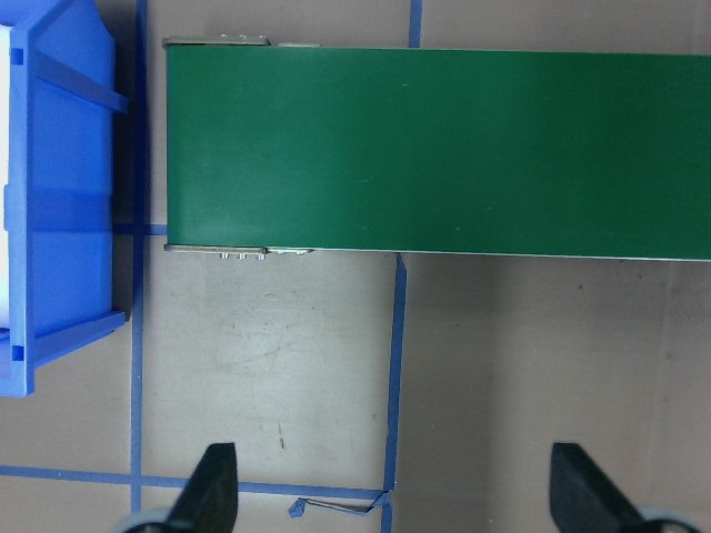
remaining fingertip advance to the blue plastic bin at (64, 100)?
around 23.0 centimeters
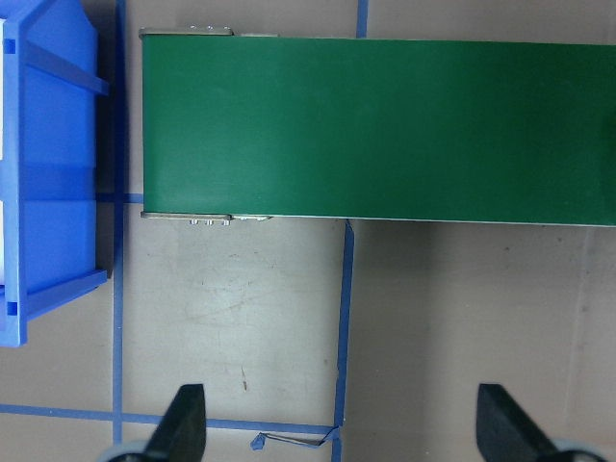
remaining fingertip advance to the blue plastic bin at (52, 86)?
around 22.4 centimeters
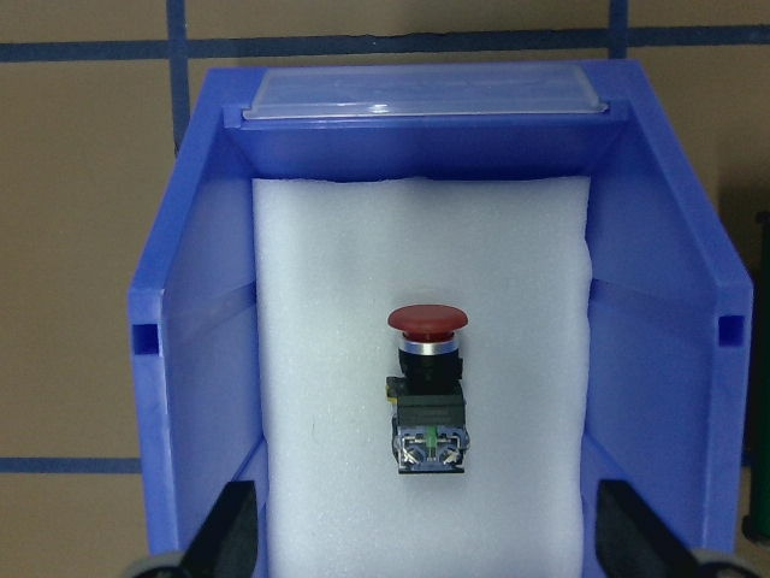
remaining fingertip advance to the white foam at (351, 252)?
around 13.3 centimeters
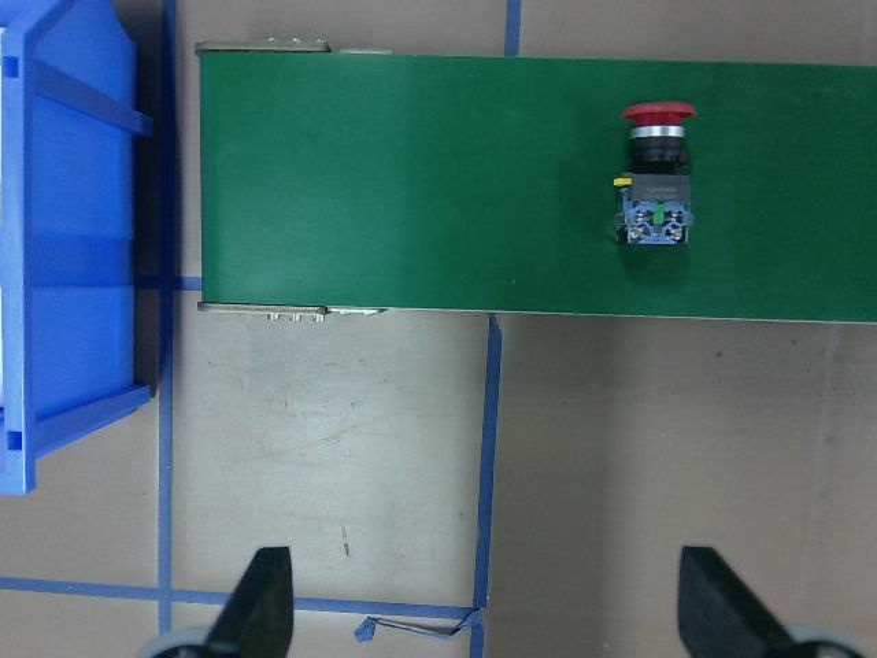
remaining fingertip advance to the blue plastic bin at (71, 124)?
around 22.3 centimeters
